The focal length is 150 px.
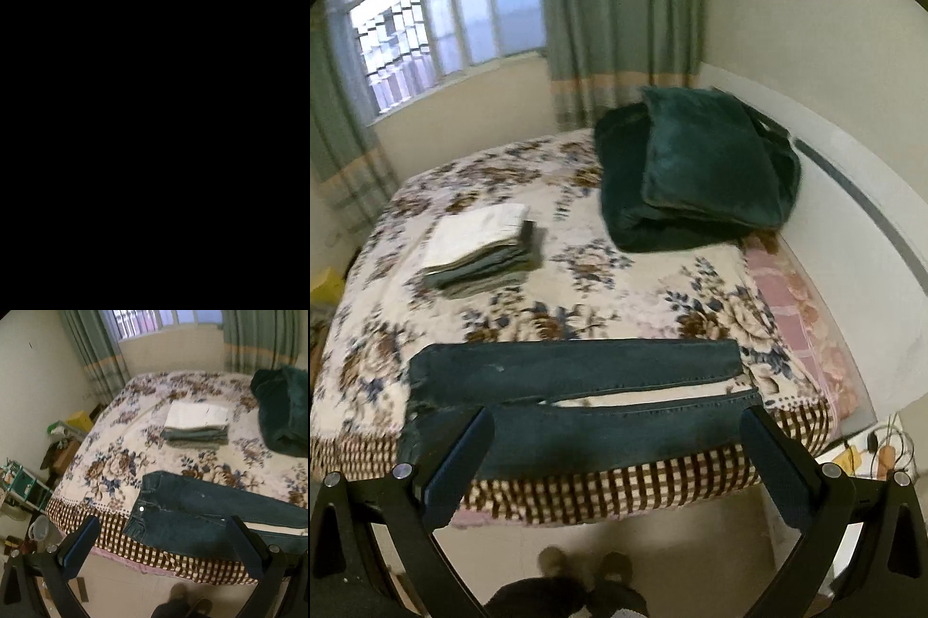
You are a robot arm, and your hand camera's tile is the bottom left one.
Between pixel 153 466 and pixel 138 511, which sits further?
pixel 153 466

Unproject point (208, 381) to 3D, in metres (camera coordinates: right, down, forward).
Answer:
(0.487, -0.754, 1.170)

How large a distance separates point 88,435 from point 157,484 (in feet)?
2.49

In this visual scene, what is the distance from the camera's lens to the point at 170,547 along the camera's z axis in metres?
0.51

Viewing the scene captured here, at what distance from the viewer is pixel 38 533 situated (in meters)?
0.97

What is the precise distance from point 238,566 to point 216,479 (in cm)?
39.9

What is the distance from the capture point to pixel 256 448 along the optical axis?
2.262 feet

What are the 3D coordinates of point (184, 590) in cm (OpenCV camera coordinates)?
(18.8, 82.8, 72.7)

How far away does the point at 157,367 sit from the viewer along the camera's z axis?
1680 mm

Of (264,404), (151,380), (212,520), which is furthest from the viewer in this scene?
(151,380)

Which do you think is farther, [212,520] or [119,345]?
[119,345]

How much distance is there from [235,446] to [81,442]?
162.7 cm

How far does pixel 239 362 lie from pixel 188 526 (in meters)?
1.75

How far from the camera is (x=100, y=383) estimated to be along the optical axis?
6.274 feet

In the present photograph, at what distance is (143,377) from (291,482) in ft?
5.46

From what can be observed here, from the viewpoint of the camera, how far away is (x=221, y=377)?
3.892ft

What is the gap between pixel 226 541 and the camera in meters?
0.47

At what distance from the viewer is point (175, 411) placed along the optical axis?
74.1 centimetres

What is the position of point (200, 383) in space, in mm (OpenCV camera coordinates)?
(404, -717, 1168)

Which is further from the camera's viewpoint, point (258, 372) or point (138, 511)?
point (258, 372)

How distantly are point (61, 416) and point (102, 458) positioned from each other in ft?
4.28

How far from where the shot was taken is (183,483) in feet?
2.17

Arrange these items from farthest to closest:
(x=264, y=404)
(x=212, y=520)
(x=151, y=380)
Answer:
(x=151, y=380) → (x=264, y=404) → (x=212, y=520)
